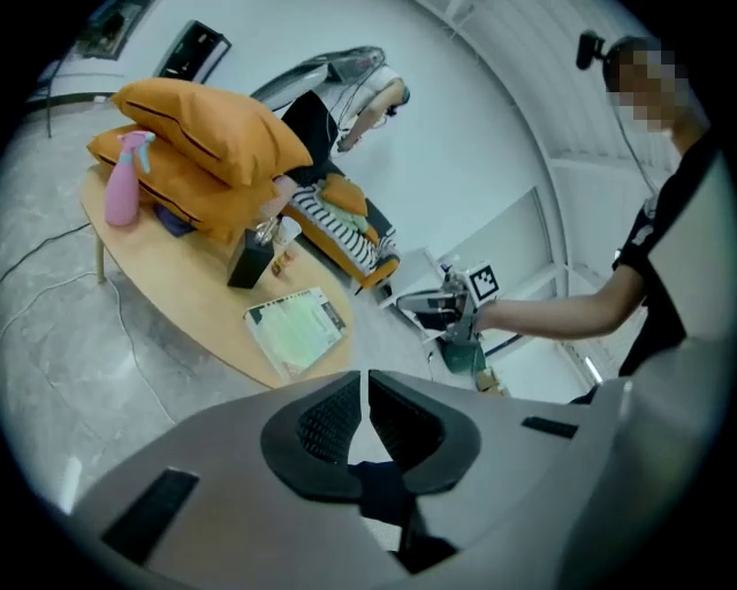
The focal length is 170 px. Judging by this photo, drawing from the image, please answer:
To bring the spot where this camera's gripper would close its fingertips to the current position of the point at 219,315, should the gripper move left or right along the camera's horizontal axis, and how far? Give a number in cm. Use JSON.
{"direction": "left", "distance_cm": 30.1}

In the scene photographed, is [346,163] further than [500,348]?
No

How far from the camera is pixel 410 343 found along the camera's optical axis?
2069 millimetres

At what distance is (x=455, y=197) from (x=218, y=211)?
6.919 feet

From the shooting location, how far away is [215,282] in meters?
0.31

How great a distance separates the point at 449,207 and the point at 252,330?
212.3 centimetres

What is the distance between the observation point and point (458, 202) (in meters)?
1.72

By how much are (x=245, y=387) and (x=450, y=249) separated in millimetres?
2346

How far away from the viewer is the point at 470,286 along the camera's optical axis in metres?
0.26

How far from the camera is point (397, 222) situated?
74.13 inches

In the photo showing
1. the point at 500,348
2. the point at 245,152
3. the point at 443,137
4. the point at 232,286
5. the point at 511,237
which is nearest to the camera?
the point at 245,152

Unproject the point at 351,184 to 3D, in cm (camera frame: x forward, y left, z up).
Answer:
(143.1, 13.6, 95.6)

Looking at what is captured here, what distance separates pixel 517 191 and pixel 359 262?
2.15 m

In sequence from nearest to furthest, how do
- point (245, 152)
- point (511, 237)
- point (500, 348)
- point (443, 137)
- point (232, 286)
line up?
point (245, 152)
point (232, 286)
point (443, 137)
point (511, 237)
point (500, 348)

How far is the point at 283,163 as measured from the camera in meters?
0.38

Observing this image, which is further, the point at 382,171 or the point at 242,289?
the point at 382,171

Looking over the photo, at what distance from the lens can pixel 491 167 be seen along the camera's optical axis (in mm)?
1461

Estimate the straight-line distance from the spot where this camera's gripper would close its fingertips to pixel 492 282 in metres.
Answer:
0.26

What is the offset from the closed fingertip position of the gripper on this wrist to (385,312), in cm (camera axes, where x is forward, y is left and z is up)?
(190.2, -20.5, -20.6)

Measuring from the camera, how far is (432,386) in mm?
82

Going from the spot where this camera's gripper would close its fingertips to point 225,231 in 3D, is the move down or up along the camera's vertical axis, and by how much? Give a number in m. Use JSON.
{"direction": "up", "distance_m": 0.180}

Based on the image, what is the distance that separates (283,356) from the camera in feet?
1.04

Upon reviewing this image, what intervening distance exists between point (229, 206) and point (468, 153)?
7.128 ft

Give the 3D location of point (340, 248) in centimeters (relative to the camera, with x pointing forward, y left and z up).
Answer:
(134.8, 21.1, 33.6)

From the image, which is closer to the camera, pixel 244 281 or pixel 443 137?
pixel 244 281

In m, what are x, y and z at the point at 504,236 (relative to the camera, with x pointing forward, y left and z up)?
(2.000, -1.921, 0.752)

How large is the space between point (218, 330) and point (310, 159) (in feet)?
1.87
